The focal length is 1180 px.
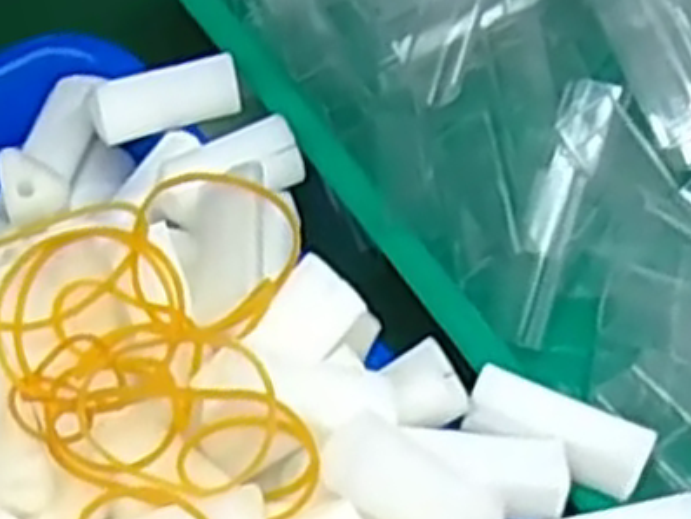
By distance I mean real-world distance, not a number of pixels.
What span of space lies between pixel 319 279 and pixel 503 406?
59 millimetres

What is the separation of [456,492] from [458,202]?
0.110m

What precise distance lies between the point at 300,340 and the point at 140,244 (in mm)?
46

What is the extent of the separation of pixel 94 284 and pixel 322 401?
63 mm

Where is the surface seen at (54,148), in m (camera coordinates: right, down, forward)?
(-0.089, -0.034, 0.359)

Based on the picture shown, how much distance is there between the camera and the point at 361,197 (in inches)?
14.03

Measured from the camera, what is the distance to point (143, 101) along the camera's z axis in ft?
1.165

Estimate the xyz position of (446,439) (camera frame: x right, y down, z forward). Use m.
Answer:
(0.024, 0.044, 0.288)

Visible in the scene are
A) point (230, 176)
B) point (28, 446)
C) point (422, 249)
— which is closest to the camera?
point (28, 446)

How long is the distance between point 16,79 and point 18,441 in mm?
143

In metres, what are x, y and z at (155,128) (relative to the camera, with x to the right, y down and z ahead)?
(-0.057, -0.040, 0.356)

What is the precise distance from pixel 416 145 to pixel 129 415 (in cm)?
12.6

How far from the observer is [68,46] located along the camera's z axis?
373 mm

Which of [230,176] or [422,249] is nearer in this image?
[230,176]

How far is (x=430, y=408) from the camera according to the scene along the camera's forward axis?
300 millimetres

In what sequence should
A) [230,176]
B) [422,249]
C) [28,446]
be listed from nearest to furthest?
1. [28,446]
2. [230,176]
3. [422,249]

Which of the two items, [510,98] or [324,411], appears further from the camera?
[510,98]

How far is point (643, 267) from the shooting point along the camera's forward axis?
355mm

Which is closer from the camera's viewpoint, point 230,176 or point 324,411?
point 324,411

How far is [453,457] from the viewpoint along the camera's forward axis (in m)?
0.287

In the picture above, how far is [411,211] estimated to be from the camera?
35.5cm

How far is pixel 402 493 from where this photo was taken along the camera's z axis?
0.282m

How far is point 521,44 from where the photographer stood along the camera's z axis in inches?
14.91
